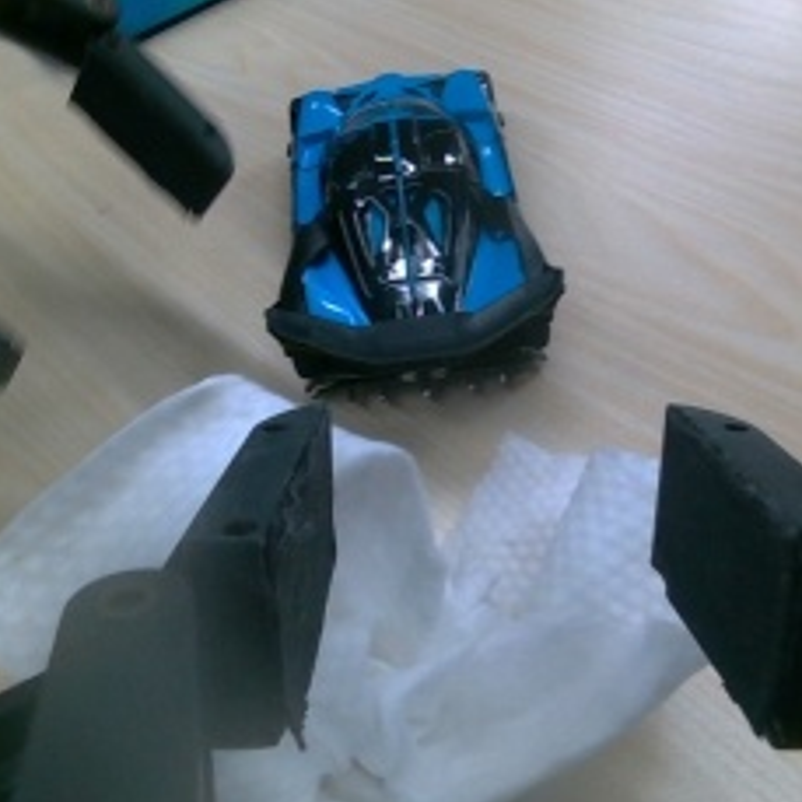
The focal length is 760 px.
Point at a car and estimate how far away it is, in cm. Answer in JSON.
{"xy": [415, 225], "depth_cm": 19.0}
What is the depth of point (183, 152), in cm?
17.8
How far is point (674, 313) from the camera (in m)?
0.204
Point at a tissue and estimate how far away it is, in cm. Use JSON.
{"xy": [460, 681], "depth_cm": 13.7}
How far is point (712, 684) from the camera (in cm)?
14.5
